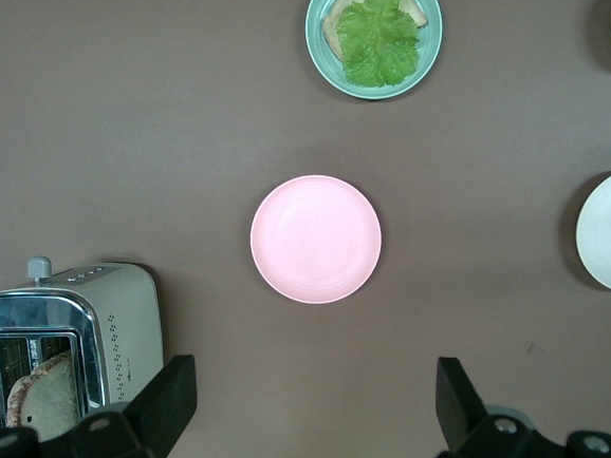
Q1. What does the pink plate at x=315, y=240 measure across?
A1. I'd say 20.0 centimetres.

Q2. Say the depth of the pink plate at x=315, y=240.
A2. I'd say 64.6 centimetres.

